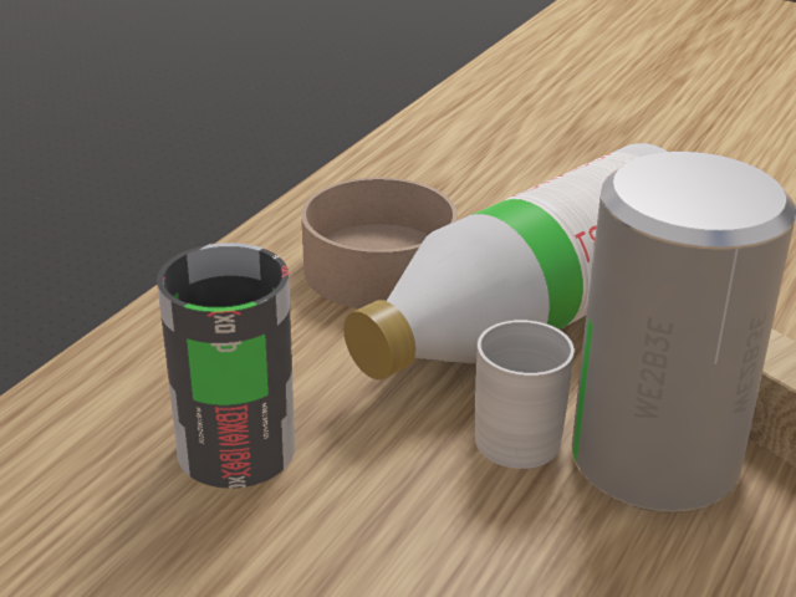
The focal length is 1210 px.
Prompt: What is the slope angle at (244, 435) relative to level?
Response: roughly 90°

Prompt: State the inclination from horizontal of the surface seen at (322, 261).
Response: roughly 89°

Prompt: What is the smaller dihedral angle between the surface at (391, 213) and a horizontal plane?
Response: roughly 89°

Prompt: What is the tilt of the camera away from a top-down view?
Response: roughly 57°

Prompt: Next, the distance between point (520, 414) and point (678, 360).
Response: roughly 72 millimeters

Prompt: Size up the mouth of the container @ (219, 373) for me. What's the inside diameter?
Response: roughly 43 millimeters

